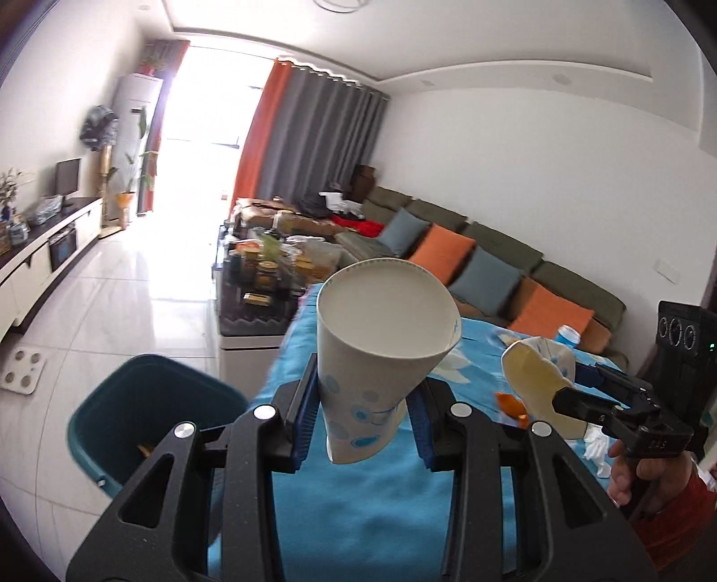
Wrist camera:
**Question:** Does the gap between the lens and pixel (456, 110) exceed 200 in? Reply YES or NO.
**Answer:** NO

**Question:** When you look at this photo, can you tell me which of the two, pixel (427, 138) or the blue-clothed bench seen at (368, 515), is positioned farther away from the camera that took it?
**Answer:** Pixel (427, 138).

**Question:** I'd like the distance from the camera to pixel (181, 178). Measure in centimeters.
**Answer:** 301.0 cm from the camera.

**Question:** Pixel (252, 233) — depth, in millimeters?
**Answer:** The camera is 1694 mm from pixel (252, 233).

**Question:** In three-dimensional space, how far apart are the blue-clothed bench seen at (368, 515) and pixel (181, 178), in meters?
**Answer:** The distance is about 4.159 m.

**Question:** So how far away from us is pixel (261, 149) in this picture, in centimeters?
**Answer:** Approximately 319.6 cm.

